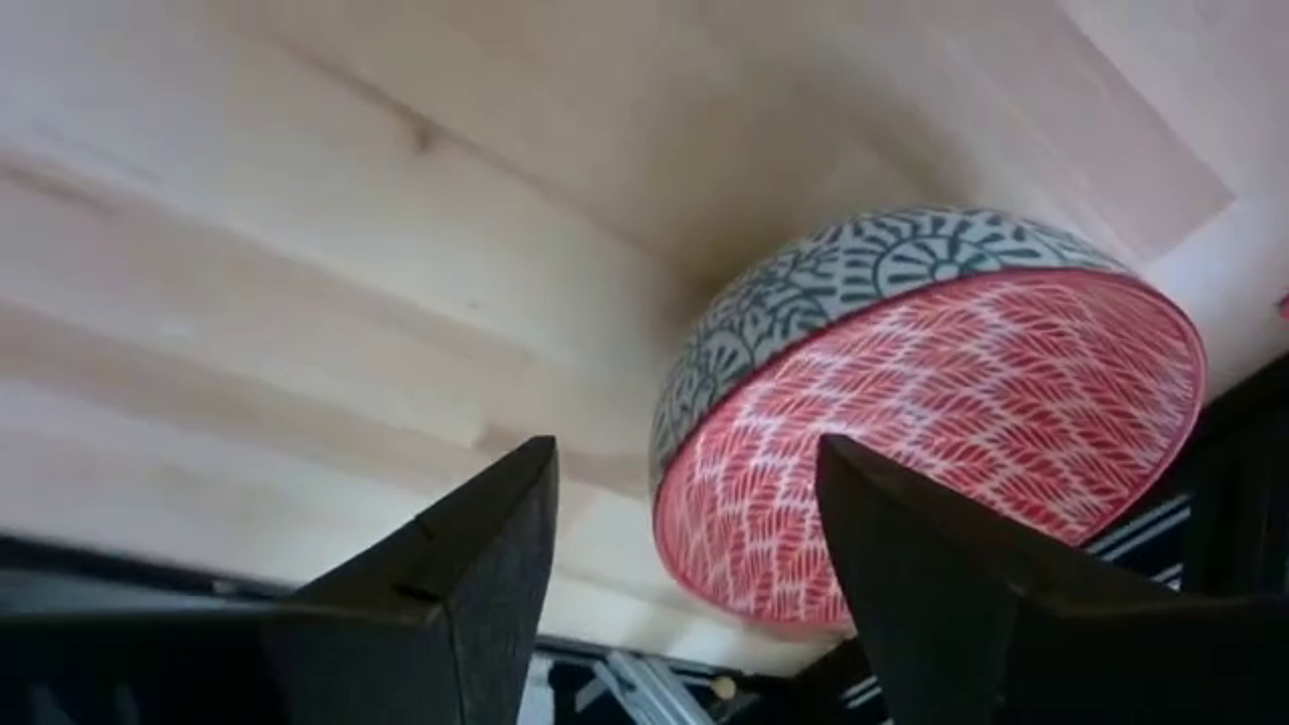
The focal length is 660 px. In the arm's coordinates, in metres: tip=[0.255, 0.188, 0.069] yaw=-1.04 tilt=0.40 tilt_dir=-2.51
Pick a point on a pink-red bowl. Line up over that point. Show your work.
Pink-red bowl: at (947, 444)
Spot straight below the gripper: (671, 225)
Error right in the image ≈ 0.082 m
Error up in the image ≈ -0.060 m
Image right, in the arm's axes = (cos(yaw), sin(yaw)) = (cos(-1.04), sin(-1.04)) = (0.506, -0.862)
Image up, in the arm's axes = (-sin(yaw), cos(yaw)) = (0.862, 0.506)
Move = error right × image right + error up × image up = 0.082 × (0.506, -0.862) + (-0.060) × (0.862, 0.506) = (-0.010, -0.101) m
Goal = tip + move = (0.255, 0.188) + (-0.010, -0.101) = (0.245, 0.087) m
Distance to move = √((-0.010)² + (-0.101)²) = 0.101 m
Already lined up (within 0.02 m)? 0.101 ≥ 0.02, so no
